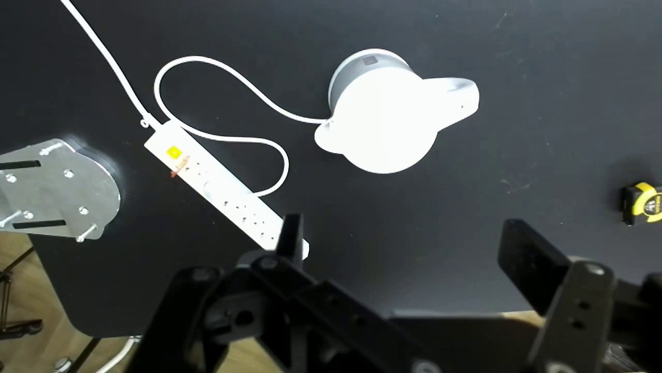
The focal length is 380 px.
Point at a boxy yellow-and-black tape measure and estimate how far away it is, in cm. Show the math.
Position in the image: (644, 204)
Edges: (641, 182), (641, 216)
Span in pixels = 216 - 182 = 34 px
True span ≈ 5.7 cm
Distance from the camera = focal length * true span / span in pixels = 380 * 5.7 / 34 = 63.7 cm
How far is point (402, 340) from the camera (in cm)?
7.6
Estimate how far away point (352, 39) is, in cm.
55.8
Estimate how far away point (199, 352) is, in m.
0.09
